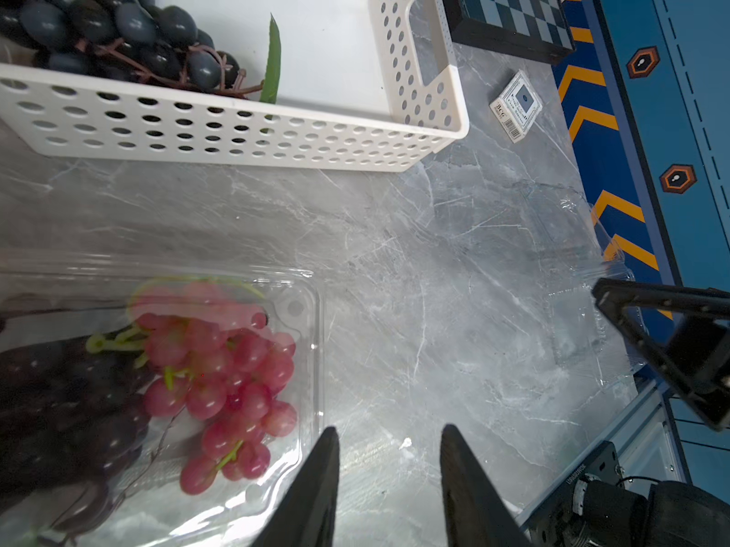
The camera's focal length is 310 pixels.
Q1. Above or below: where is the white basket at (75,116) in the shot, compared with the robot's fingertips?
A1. above

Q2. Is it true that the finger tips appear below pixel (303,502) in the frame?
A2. no

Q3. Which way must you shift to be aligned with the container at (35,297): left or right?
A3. left

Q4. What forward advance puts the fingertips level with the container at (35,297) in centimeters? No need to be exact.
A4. 8 centimetres

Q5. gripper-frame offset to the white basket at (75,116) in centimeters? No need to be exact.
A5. 16 centimetres left, 8 centimetres up, 10 centimetres forward

